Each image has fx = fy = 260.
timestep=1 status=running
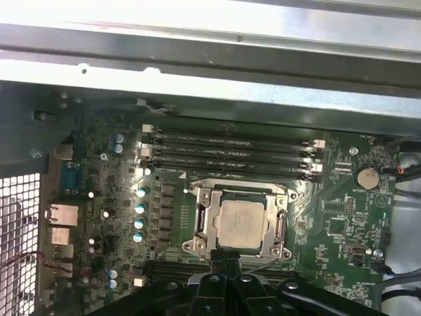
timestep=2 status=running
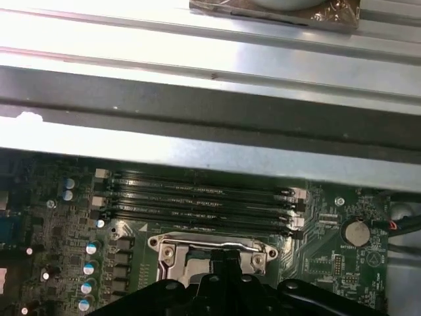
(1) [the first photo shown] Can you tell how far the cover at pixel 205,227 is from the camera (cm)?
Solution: The cover at pixel 205,227 lies at roughly 23.6 centimeters from the camera.
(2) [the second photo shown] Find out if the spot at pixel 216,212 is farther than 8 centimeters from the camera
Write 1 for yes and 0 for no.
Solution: 1
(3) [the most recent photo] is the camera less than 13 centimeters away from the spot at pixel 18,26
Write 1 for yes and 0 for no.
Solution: 0
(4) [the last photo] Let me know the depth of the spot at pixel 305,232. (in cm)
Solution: The picture puts the spot at pixel 305,232 at a depth of 21.0 centimeters.
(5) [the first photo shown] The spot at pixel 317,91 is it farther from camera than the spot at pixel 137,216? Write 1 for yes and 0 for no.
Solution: 0
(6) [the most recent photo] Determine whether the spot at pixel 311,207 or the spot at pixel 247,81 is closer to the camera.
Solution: Looking at the spot at pixel 311,207 and the spot at pixel 247,81, what sits nearer the lens is the spot at pixel 311,207.
